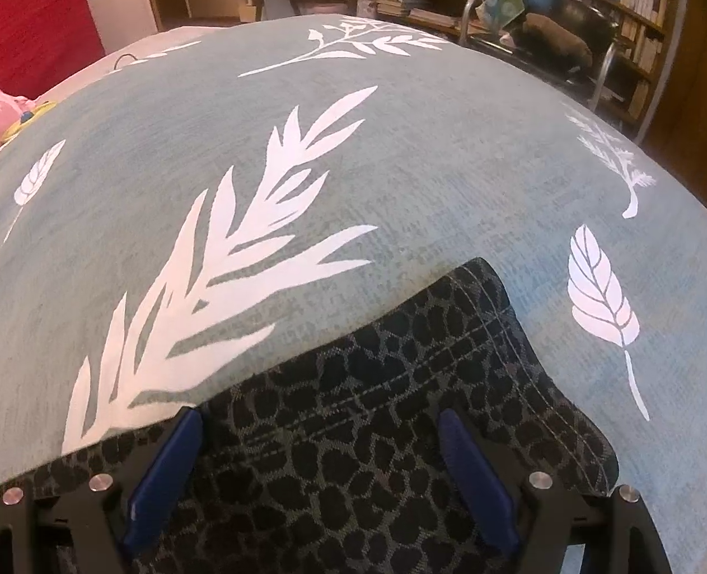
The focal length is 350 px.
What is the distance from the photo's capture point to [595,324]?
0.12 metres

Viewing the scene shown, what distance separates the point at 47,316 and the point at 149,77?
0.25 m

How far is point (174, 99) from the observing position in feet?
0.72

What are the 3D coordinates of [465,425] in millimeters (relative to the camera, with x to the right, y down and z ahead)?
(34, 40, 92)

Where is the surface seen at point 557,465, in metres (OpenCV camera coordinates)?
(0.071, 0.057, 0.089)

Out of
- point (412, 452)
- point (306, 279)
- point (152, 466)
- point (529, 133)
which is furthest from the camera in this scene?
point (529, 133)

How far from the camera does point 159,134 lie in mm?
196

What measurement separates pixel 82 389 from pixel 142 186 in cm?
12.2

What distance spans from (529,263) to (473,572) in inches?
4.77

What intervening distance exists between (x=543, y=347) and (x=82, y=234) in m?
0.23

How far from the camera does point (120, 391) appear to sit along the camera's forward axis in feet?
0.34

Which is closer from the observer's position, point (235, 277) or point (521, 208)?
point (235, 277)

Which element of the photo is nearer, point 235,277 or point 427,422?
point 427,422

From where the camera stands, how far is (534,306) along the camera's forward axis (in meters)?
0.12

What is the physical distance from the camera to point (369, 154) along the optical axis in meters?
0.18

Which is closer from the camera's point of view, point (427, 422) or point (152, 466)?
point (152, 466)

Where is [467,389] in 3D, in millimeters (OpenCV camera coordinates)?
(39, 33, 108)

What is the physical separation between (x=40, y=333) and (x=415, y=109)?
0.834 feet

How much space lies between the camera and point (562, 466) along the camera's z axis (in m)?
0.09

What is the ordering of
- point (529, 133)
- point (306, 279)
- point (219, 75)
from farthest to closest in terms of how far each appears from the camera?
point (219, 75), point (529, 133), point (306, 279)

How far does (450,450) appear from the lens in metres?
0.09

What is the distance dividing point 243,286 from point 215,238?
0.107 feet

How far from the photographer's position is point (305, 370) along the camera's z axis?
109 mm
